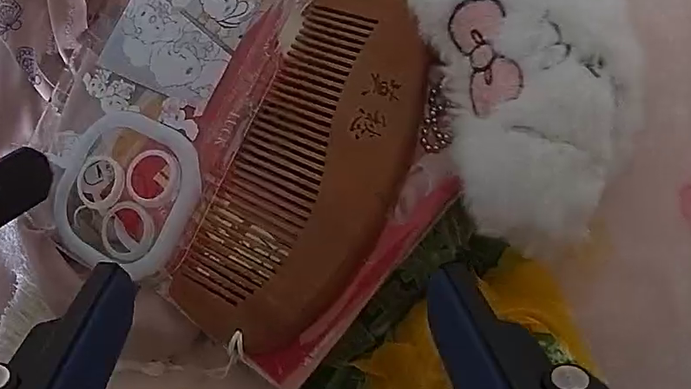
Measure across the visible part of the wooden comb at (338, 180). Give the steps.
True size ≈ 5.2 cm
Endpoints: (245, 131), (392, 208)
Apparent size = sqrt((392 - 245)^2 + (208 - 131)^2) = 166 px
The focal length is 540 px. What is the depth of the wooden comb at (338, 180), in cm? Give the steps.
Distance = focal length * true size / apparent size = 540 * 5.2 / 166 = 16.9 cm
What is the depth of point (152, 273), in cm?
15.9
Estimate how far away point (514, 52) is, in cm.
13.0
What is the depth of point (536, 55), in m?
0.13
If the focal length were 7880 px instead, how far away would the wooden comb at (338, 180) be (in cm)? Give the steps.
Distance = focal length * true size / apparent size = 7880 * 5.2 / 166 = 246.8 cm
